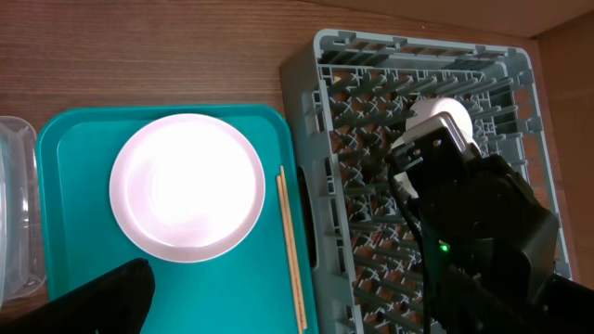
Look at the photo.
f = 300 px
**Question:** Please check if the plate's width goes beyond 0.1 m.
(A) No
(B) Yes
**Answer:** B

